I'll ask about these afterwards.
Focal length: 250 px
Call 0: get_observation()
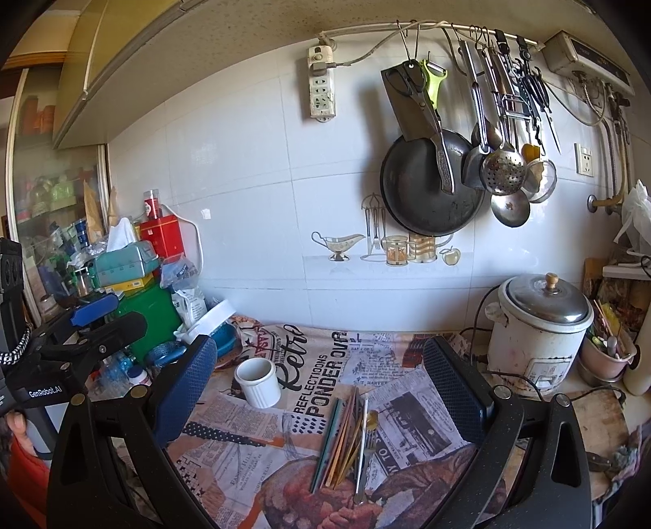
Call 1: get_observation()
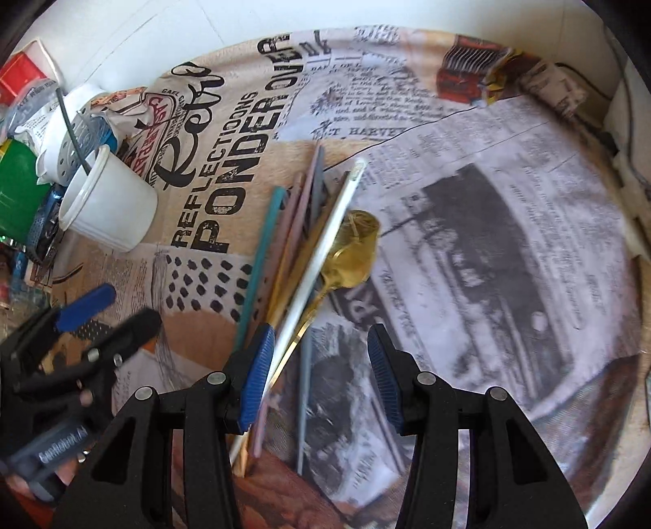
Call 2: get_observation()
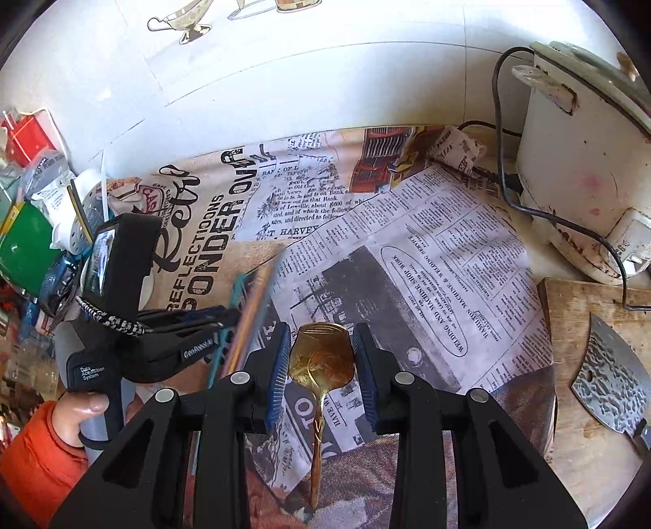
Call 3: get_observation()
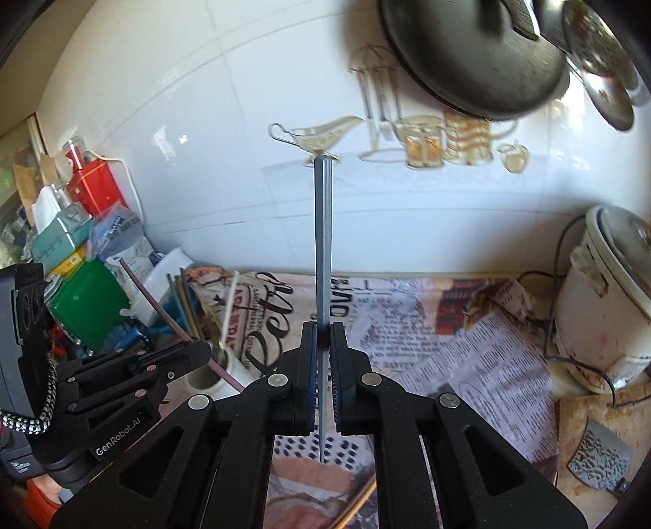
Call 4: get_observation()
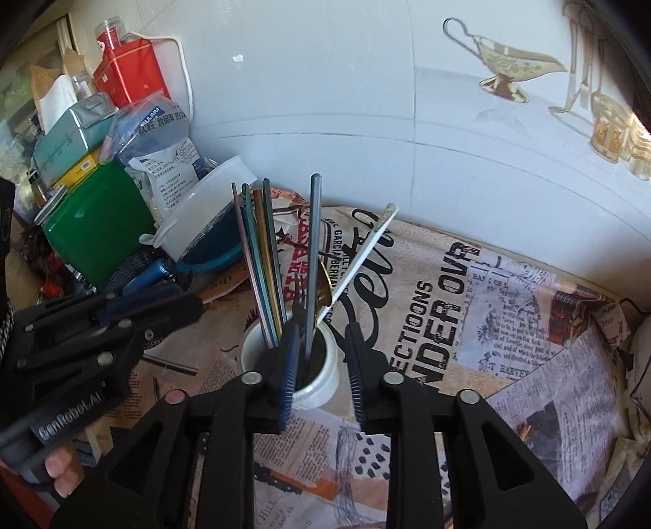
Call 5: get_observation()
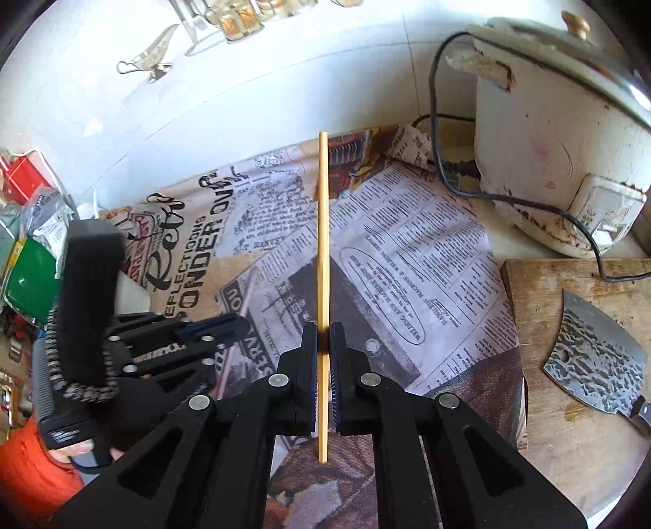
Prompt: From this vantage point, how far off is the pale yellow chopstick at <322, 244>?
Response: 13.3 centimetres

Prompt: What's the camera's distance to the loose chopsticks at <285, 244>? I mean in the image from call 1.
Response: 16.8 centimetres

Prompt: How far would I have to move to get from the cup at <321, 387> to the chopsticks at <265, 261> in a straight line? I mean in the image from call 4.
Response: 11.8 centimetres

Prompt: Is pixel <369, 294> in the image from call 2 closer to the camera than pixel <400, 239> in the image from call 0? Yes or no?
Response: Yes

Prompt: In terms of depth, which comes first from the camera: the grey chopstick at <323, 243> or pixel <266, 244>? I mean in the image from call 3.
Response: The grey chopstick at <323, 243>

